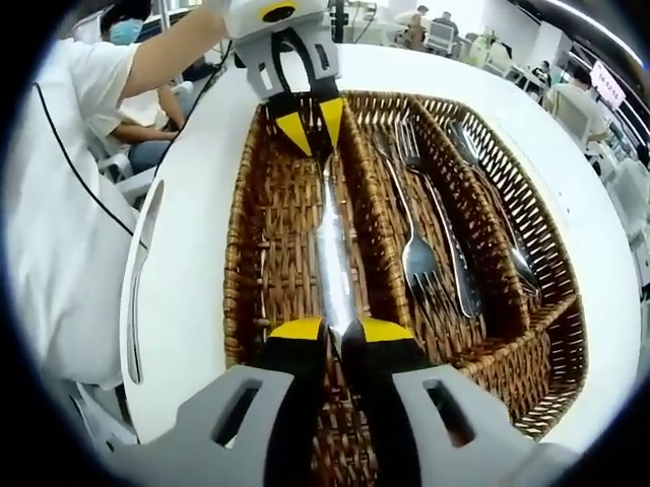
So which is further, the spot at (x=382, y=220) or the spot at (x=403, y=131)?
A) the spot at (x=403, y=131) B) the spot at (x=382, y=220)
A

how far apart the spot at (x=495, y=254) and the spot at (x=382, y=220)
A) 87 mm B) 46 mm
A

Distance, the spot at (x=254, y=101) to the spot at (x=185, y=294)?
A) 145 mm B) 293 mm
B

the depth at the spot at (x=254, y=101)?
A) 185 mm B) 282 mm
B

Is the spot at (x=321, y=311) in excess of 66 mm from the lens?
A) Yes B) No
A

